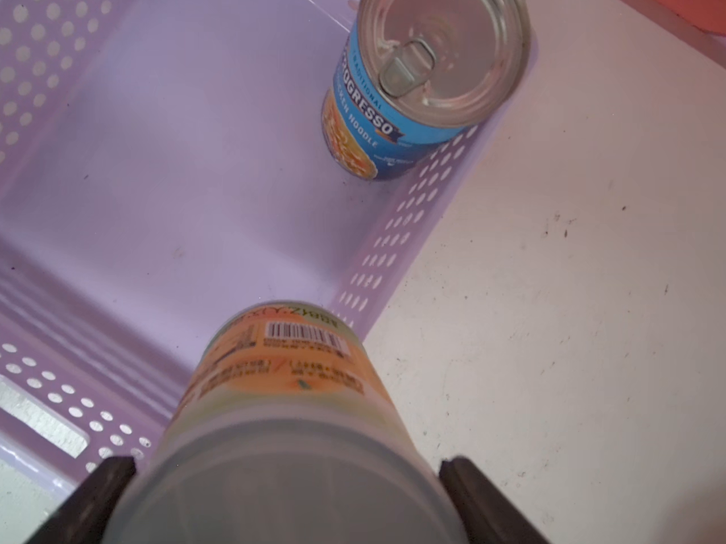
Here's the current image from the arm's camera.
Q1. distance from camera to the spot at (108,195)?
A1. 245 mm

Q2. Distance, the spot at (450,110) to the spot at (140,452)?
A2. 262 mm

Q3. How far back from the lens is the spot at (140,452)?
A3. 230 mm

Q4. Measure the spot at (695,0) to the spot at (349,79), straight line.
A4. 361 mm

